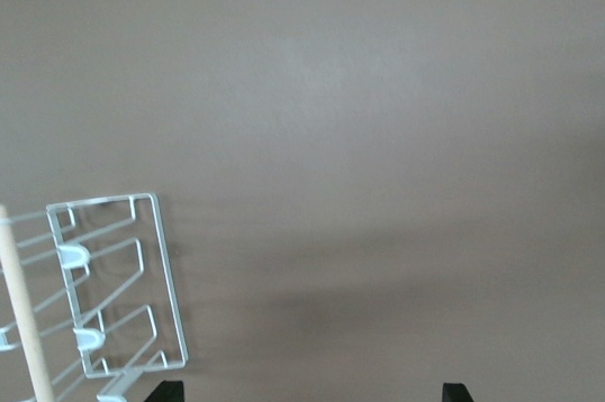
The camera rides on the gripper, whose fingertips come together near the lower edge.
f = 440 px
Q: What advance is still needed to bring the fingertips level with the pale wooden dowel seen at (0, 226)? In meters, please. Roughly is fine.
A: about 0.20 m
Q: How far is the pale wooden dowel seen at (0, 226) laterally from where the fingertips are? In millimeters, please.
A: 274 mm left
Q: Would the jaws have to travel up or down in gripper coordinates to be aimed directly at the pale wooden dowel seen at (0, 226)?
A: up
